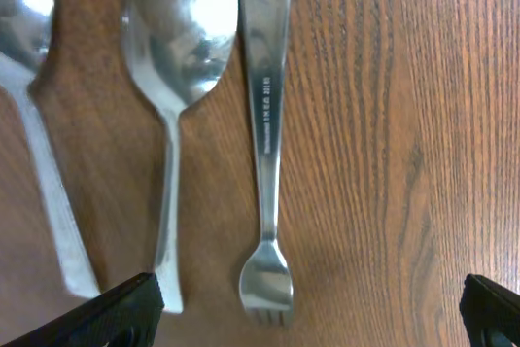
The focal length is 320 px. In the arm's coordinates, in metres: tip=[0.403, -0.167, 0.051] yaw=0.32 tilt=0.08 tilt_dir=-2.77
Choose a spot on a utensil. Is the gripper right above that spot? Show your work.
Utensil: at (30, 53)
Where the gripper would land: (318, 196)
Gap right in the picture ≈ -0.113 m
Gap up in the picture ≈ 0.063 m
Picture right, in the arm's axes = (cos(yaw), sin(yaw)) = (cos(0.32), sin(0.32)) = (0.949, 0.315)
Picture up, in the arm's axes = (-sin(yaw), cos(yaw)) = (-0.315, 0.949)
Move = gap right × picture right + gap up × picture up = -0.113 × (0.949, 0.315) + 0.063 × (-0.315, 0.949) = (-0.127, 0.024) m
Target = tip + move = (0.403, -0.167) + (-0.127, 0.024) = (0.276, -0.143) m
Distance to move = √((-0.127)² + 0.024²) = 0.129 m
Lined up (within 0.02 m)? 0.129 ≥ 0.02, so no
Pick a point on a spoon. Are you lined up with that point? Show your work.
Spoon: at (179, 32)
Where the gripper would land: (318, 196)
Gap right in the picture ≈ -0.053 m
Gap up in the picture ≈ 0.070 m
Picture right, in the arm's axes = (cos(yaw), sin(yaw)) = (cos(0.32), sin(0.32)) = (0.949, 0.315)
Picture up, in the arm's axes = (-sin(yaw), cos(yaw)) = (-0.315, 0.949)
Move = gap right × picture right + gap up × picture up = -0.053 × (0.949, 0.315) + 0.070 × (-0.315, 0.949) = (-0.072, 0.050) m
Target = tip + move = (0.403, -0.167) + (-0.072, 0.050) = (0.331, -0.117) m
Distance to move = √((-0.072)² + 0.050²) = 0.088 m
Lined up (within 0.02 m)? 0.088 ≥ 0.02, so no
